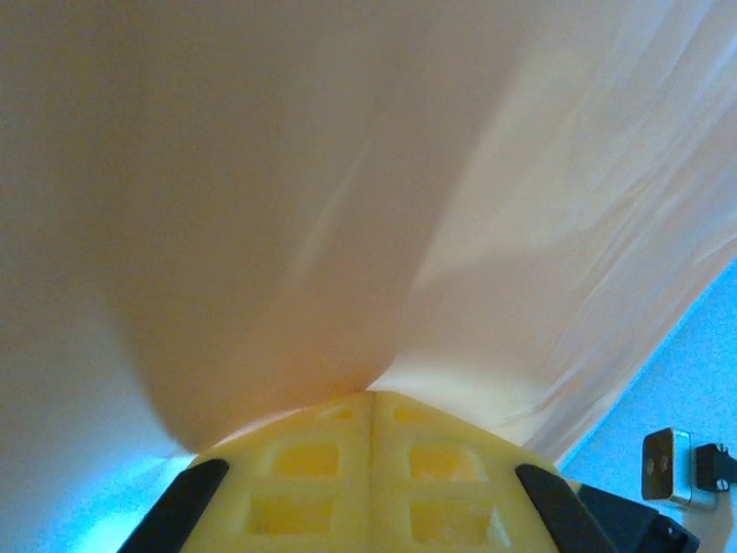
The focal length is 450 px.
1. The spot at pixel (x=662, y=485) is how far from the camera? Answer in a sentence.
The spot at pixel (x=662, y=485) lies at roughly 26.6 cm from the camera.
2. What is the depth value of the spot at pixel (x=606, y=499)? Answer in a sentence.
The camera depth at the spot at pixel (x=606, y=499) is 22.6 cm.
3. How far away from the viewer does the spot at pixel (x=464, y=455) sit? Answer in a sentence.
Seen from the camera, the spot at pixel (x=464, y=455) lies at a depth of 7.0 cm.
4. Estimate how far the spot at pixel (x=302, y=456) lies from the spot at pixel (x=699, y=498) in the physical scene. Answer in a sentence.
As the crow flies, the spot at pixel (x=699, y=498) to the spot at pixel (x=302, y=456) is 28.0 cm.
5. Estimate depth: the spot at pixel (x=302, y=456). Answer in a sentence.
The distance from the camera to the spot at pixel (x=302, y=456) is 7.2 cm.
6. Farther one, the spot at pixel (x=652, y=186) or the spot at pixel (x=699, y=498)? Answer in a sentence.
Looking at the spot at pixel (x=652, y=186) and the spot at pixel (x=699, y=498), the one further back is the spot at pixel (x=699, y=498).
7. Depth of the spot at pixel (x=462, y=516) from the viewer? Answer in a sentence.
The estimated depth of the spot at pixel (x=462, y=516) from the camera is 6.0 cm.
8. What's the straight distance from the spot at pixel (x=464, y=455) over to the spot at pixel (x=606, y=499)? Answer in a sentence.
The spot at pixel (x=606, y=499) lies at a distance from the spot at pixel (x=464, y=455) of about 20.7 cm.
